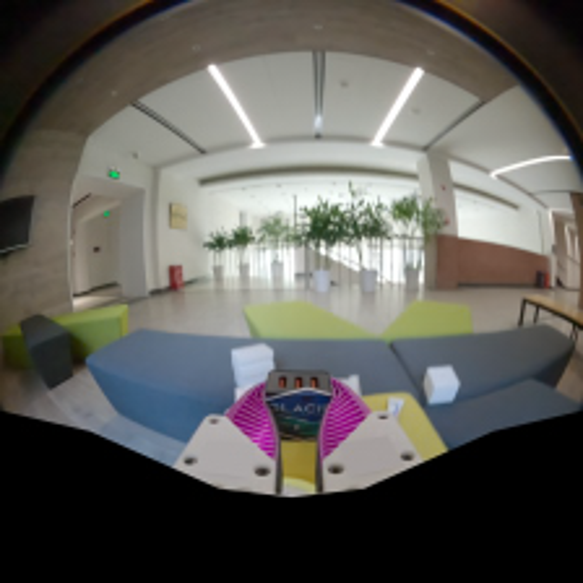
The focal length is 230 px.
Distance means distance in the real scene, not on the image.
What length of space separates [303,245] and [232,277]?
302.2cm

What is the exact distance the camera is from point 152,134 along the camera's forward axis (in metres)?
2.871

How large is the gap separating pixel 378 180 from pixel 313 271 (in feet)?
12.541

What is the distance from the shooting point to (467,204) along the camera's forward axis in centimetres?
511.5

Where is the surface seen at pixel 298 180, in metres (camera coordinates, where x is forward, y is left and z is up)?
(6.249, -0.179, 3.294)

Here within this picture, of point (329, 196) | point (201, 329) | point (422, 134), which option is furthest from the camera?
point (329, 196)

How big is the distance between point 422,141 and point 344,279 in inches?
144.46

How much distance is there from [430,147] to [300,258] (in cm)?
439.4

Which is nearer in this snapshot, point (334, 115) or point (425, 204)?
point (334, 115)

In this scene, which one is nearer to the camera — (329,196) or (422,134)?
(422,134)

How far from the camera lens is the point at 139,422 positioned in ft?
2.391

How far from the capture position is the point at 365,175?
538.5cm

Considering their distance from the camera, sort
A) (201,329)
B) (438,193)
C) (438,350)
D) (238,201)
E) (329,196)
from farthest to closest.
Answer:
(238,201), (329,196), (438,193), (201,329), (438,350)

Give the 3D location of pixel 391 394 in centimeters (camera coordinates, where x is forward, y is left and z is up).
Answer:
(47.3, -24.2, -25.0)

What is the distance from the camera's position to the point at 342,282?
500.7 cm

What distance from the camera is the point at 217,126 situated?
3.269 meters

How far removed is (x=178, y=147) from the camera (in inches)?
145.49

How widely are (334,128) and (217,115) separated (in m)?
2.232

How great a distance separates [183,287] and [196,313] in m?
2.795

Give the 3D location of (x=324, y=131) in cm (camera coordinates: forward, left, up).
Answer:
(366.8, -63.6, 317.2)

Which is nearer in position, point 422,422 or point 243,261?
point 422,422

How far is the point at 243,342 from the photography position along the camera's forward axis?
94.4cm

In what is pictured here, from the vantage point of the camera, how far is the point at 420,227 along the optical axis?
3.966 meters
